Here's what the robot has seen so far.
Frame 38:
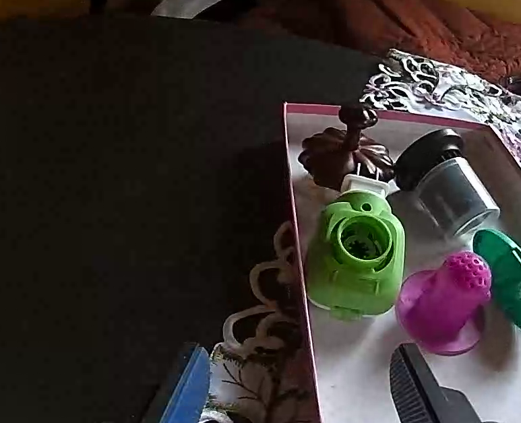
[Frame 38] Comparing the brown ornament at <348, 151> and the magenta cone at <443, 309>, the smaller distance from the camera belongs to the magenta cone.
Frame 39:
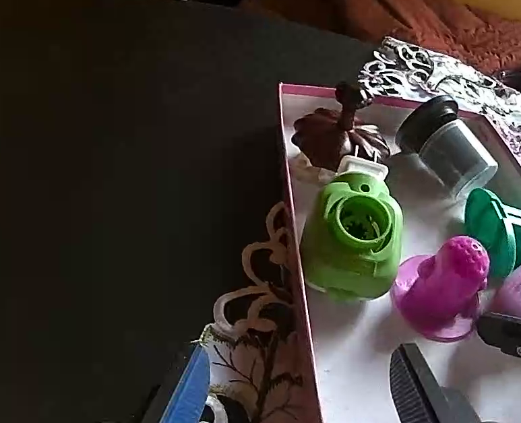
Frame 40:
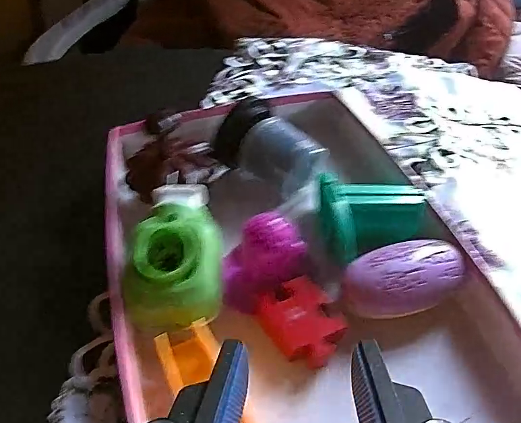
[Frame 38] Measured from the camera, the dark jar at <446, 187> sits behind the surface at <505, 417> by 0.070 m.
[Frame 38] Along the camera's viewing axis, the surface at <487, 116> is 0.399 m out.
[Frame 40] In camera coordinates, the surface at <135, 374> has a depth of 0.179 m.
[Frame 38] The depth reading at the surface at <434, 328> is 0.204 m.
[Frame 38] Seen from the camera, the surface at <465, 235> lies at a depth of 0.260 m.
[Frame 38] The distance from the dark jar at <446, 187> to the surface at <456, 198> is 0.009 m.
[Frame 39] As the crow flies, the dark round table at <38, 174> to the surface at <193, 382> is 0.219 m.
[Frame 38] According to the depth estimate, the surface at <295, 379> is 0.188 m from the camera.
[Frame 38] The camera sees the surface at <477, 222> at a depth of 0.234 m.
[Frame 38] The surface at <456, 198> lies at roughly 0.235 m from the camera.
